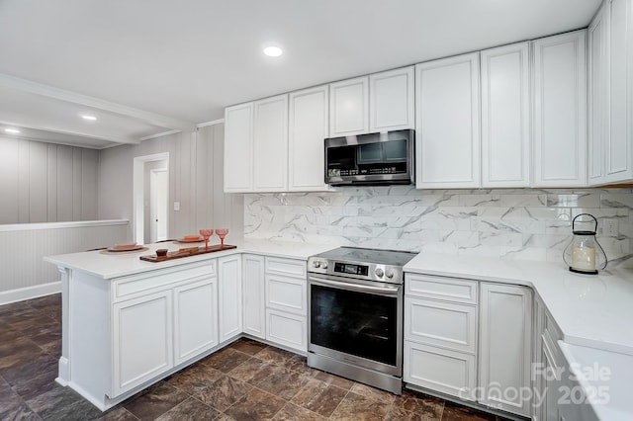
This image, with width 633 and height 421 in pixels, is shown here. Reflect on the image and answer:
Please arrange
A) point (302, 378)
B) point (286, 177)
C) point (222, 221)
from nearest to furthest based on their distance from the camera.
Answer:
point (302, 378)
point (286, 177)
point (222, 221)

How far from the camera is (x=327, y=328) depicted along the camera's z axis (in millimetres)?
2436

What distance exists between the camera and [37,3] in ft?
5.50

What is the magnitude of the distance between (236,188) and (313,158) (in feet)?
3.43

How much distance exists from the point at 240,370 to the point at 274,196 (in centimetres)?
184

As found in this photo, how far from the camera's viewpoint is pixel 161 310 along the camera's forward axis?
7.32 feet

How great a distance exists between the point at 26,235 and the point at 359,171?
472cm

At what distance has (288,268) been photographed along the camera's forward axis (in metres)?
2.66

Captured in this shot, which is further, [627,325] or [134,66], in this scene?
[134,66]

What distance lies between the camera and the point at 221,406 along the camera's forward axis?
2.01m

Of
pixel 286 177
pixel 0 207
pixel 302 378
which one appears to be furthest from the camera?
pixel 0 207

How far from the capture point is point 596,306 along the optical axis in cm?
133

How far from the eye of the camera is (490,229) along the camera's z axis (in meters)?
2.40

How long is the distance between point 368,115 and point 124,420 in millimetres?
2781

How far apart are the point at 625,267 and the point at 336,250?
2.04 m

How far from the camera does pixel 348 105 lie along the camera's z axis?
269 centimetres

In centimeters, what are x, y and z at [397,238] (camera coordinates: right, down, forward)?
(74, 26, 276)

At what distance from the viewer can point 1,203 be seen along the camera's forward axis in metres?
4.91

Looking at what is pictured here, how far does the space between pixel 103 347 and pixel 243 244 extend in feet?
5.06

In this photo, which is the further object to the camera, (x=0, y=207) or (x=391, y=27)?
(x=0, y=207)

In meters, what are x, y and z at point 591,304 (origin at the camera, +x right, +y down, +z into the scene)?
(1.23, 0.42, 1.35)

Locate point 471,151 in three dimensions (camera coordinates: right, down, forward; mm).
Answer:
(1134, -431, 2207)

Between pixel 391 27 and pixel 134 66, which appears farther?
pixel 134 66
